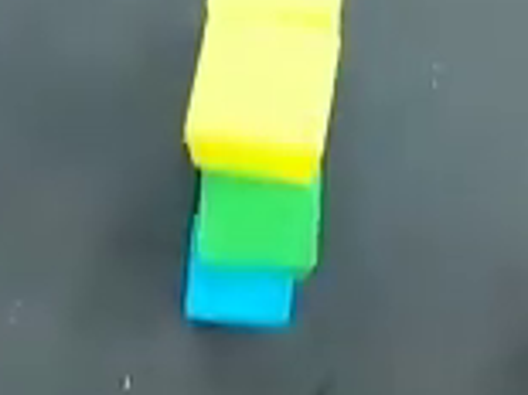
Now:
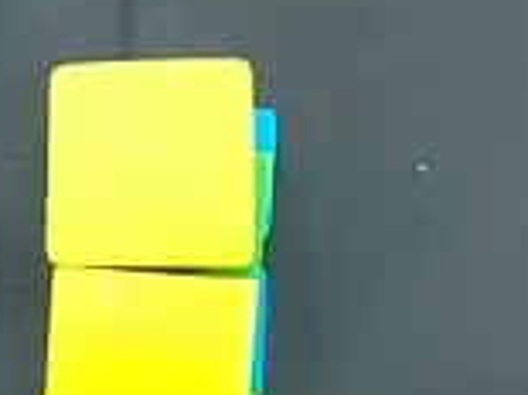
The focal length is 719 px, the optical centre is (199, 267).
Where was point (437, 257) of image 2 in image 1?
[447, 155]
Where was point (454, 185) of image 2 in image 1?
[463, 104]
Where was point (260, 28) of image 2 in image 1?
out of view
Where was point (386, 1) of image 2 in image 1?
out of view
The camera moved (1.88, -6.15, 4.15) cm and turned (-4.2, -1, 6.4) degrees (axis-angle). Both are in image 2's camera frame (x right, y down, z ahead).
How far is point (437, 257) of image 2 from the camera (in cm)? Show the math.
Same point in image 1: (447, 155)
Lens distortion: too large to triangulate
Estimated depth: about 18.6 cm
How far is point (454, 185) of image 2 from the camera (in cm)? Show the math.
Same point in image 1: (463, 104)
Lens distortion: too large to triangulate
Estimated depth: about 18.6 cm
